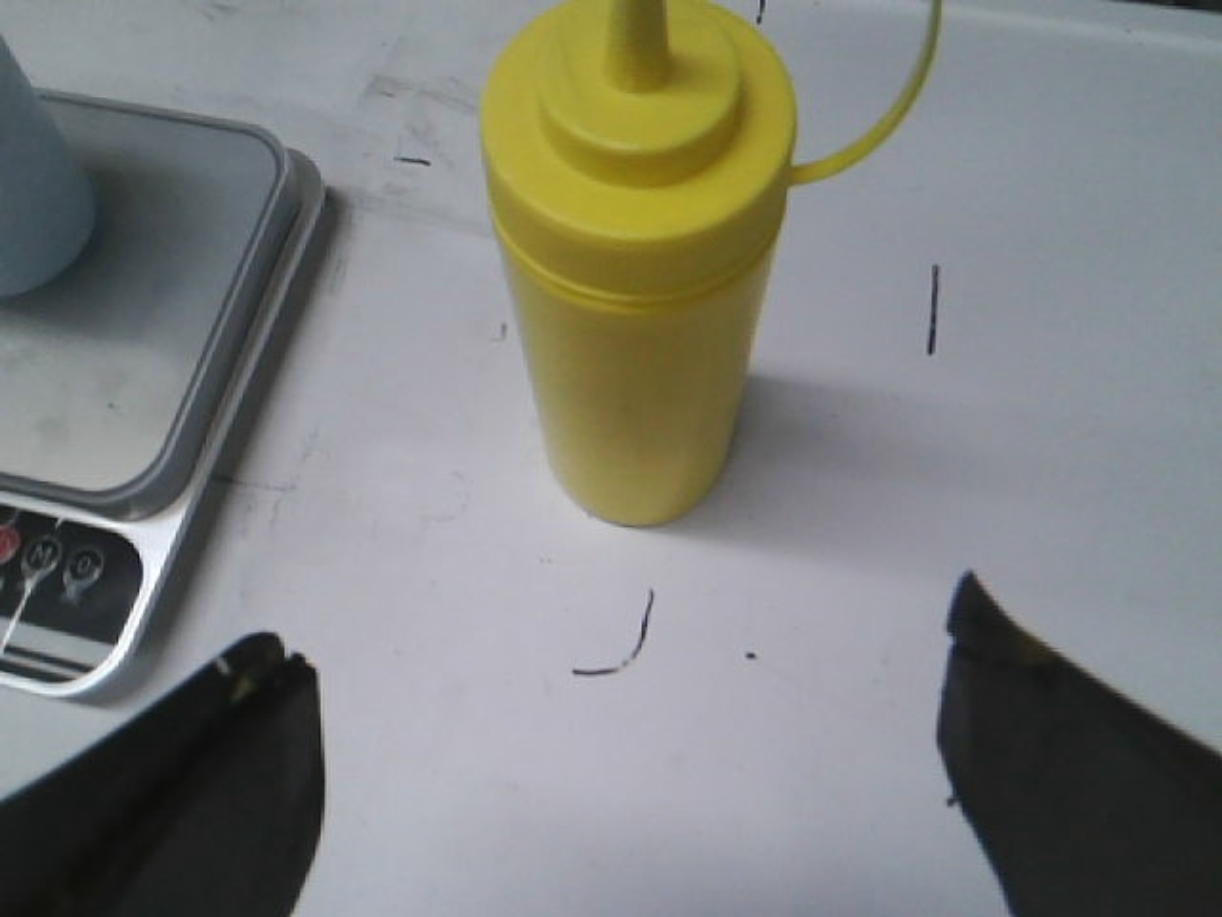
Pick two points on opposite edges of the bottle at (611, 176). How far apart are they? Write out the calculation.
True size ≈ 6.4 cm
Edges: (481, 108), (770, 260)
Size in the image = √((770 - 481)² + (260 - 108)²) = 327 px
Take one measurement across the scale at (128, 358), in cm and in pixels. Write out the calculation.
True size ≈ 20.1 cm
Edges: (71, 694), (189, 116)
Size in the image = √((189 - 71)² + (694 - 116)²) = 590 px
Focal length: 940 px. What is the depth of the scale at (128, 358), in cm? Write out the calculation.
Depth = focal length · true size / size in the image = 940 · 20.1 / 590 = 32.0 cm
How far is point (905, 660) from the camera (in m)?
0.297
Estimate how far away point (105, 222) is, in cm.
32.6
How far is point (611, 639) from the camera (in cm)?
30.3
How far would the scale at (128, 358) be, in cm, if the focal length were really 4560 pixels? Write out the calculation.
Depth = focal length · true size / size in the image = 4560 · 20.1 / 590 = 155.3 cm
